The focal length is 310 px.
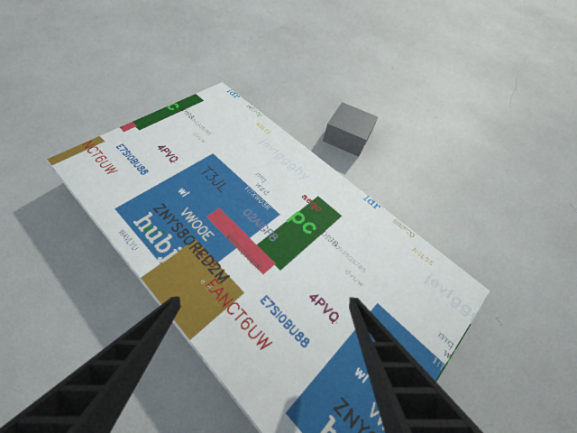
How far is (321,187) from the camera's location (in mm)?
176

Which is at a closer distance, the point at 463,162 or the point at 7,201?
the point at 7,201

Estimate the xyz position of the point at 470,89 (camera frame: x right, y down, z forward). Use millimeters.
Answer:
(171, -119, 288)

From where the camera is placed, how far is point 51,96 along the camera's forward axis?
219mm

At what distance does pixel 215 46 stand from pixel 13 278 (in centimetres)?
23.5

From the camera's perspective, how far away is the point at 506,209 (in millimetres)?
210

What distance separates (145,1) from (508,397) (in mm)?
424

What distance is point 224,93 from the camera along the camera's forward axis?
21.2 cm

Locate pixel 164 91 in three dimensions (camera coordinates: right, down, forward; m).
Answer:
(-0.096, -0.096, 0.236)

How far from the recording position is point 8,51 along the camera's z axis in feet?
0.789

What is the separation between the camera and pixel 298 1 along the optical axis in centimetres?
34.7

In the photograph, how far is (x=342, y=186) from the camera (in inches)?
7.00

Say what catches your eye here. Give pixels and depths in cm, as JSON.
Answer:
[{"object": "block", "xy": [350, 129], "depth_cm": 21.2}, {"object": "box", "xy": [268, 259], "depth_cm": 14.7}]

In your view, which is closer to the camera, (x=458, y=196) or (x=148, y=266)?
(x=148, y=266)

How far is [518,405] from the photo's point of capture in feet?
0.471

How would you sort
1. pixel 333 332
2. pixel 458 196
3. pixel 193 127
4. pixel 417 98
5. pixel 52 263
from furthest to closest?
pixel 417 98 → pixel 458 196 → pixel 193 127 → pixel 52 263 → pixel 333 332

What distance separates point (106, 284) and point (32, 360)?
0.040 metres

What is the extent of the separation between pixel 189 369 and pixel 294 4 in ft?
1.220
